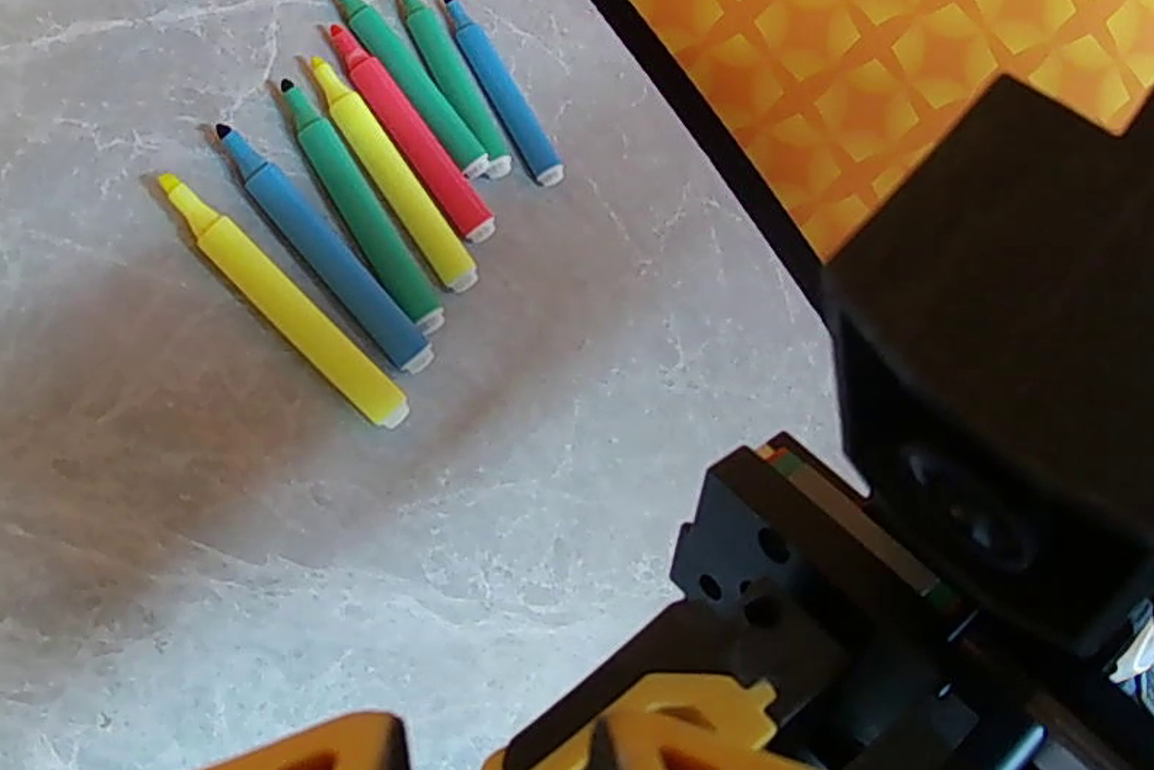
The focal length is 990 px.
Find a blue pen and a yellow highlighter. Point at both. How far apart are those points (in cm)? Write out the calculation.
Blue pen: pixel (268, 188), depth ≈ 36.8 cm
Yellow highlighter: pixel (223, 245), depth ≈ 33.9 cm
Offset across the image ≈ 2.4 cm
Depth offset = 36.8 - 33.9 = 2.9 cm
Straight-line distance = sqrt(offset across the image^2 + depth offset^2) = sqrt(2.4^2 + 2.9^2) = 3.8 cm
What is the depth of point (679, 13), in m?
0.73
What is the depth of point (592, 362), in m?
0.47
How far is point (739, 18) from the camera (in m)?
0.71
